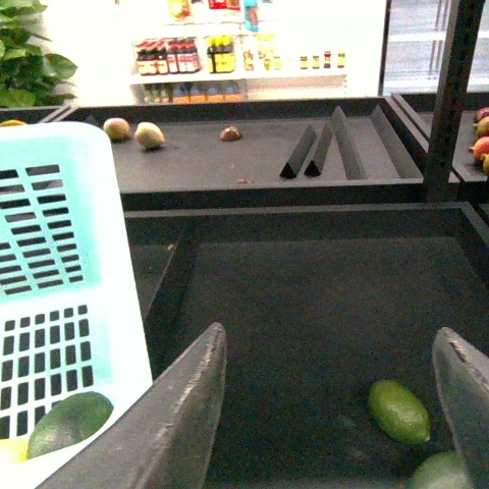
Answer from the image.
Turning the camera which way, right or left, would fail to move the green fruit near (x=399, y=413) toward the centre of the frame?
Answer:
Left
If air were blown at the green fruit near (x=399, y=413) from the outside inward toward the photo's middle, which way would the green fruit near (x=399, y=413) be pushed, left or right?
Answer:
Left
